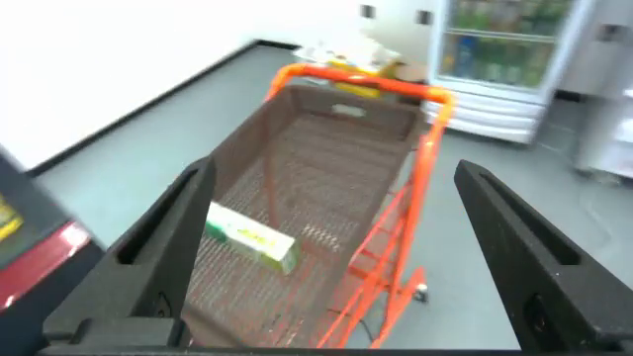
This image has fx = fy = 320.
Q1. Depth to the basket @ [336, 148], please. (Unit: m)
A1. 0.685 metres

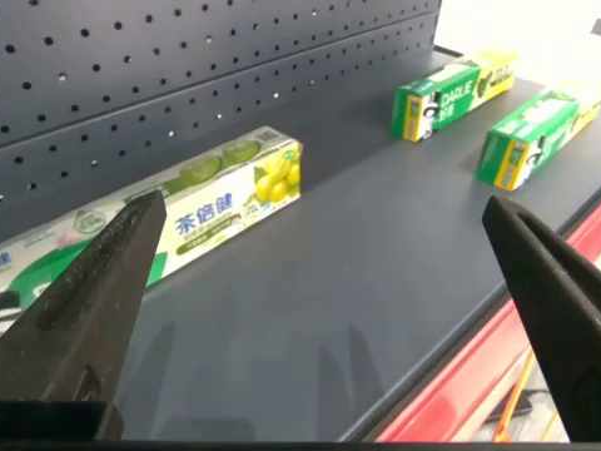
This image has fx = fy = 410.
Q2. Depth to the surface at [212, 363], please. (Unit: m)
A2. 0.222 metres

